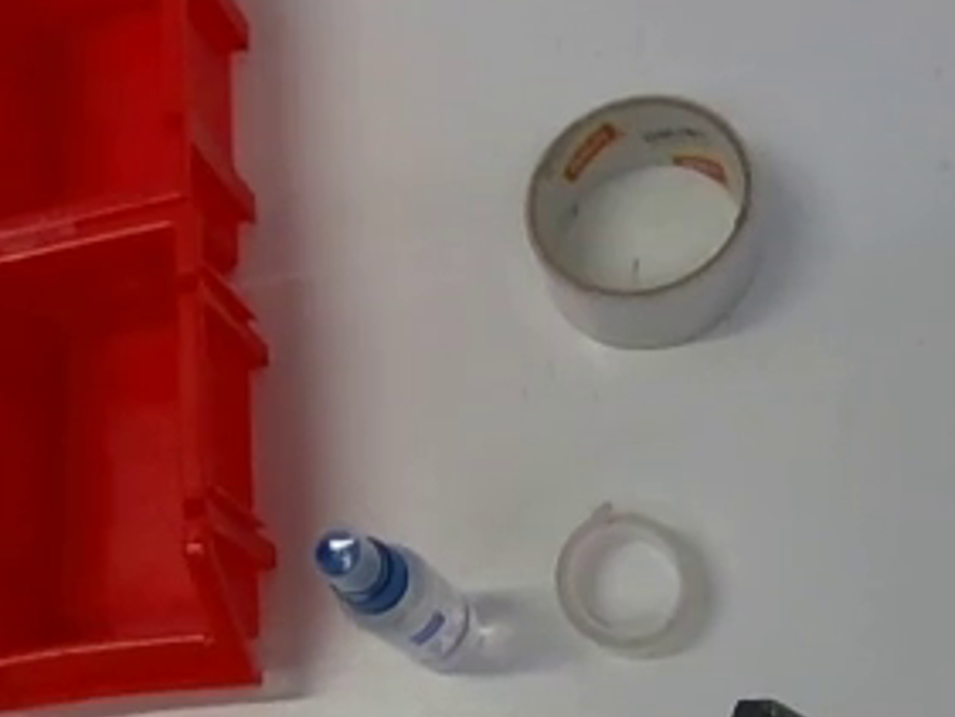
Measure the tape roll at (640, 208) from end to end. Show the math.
Actual size ≈ 9.4 cm
Edge pixels: (644, 96), (644, 348)
Size in the image = 348 - 96 = 252 px
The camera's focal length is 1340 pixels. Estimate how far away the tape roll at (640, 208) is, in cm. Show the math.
Distance from the camera = focal length × actual size / size in the image = 1340 × 9.4 / 252 = 50.0 cm
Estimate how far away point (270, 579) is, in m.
0.54
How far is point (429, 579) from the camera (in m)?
0.45
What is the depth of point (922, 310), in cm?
49.4
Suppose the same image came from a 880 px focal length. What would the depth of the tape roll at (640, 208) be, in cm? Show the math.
Distance from the camera = focal length × actual size / size in the image = 880 × 9.4 / 252 = 32.8 cm
